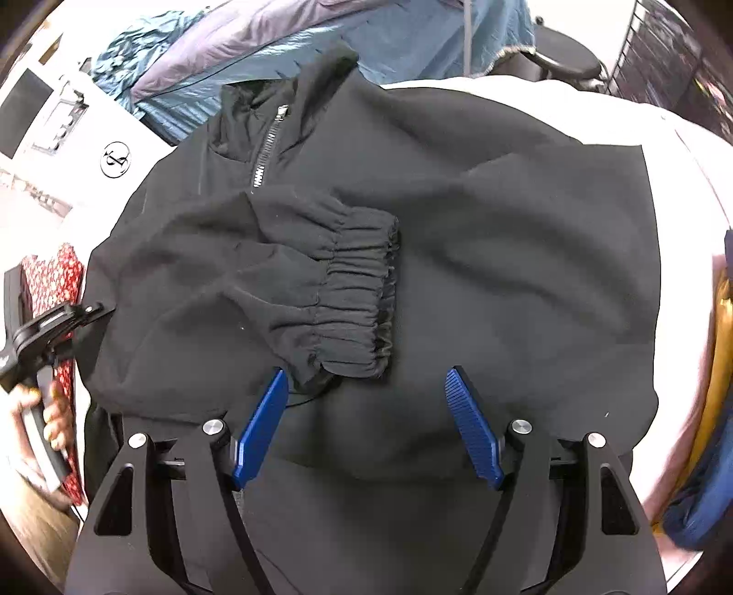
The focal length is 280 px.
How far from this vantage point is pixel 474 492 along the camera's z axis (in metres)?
0.132

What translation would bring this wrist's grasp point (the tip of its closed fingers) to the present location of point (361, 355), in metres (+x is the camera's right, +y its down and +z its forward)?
(-0.004, -0.006, 0.014)

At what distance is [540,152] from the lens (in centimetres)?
14.3

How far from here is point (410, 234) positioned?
159mm

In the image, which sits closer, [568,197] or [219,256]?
[568,197]

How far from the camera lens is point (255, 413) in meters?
0.081

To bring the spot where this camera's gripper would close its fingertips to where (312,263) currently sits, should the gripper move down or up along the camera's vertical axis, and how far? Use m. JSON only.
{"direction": "up", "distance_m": 0.055}

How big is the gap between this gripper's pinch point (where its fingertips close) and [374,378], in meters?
0.031

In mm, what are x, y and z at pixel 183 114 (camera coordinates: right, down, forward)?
(-874, -866, 906)

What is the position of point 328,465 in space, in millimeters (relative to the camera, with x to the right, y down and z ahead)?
(-24, 106, 153)

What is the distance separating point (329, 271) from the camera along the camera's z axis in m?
0.153

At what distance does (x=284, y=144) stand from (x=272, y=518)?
31.0 cm

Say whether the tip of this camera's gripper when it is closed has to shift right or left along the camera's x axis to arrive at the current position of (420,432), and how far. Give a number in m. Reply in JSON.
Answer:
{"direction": "right", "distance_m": 0.029}

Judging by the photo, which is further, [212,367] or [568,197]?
[212,367]

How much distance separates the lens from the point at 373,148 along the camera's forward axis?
19.1 cm

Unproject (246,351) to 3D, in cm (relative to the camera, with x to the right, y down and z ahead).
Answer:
(-7.7, 3.5, 16.6)

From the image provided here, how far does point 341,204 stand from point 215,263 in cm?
9.9

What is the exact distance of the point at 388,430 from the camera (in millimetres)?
148

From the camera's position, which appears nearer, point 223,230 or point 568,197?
point 568,197

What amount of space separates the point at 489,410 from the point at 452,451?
0.075m

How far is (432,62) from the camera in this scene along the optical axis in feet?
1.745

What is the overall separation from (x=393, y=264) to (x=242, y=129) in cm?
21.2

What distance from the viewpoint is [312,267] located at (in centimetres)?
15.6

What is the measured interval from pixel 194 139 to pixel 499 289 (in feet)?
1.111
